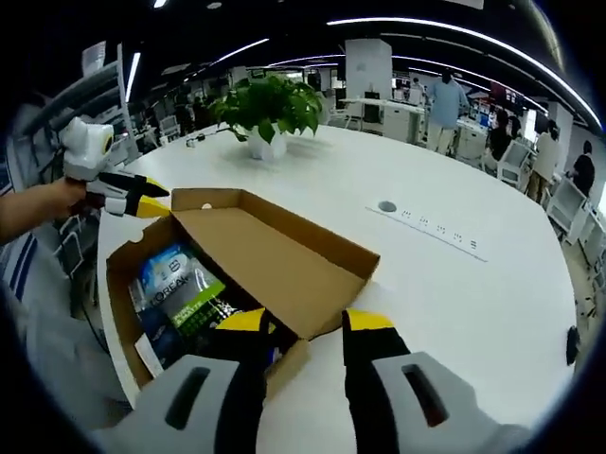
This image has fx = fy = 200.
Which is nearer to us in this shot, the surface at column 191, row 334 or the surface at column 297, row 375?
the surface at column 191, row 334
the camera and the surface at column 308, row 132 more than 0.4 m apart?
yes
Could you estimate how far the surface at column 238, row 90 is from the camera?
0.45 m
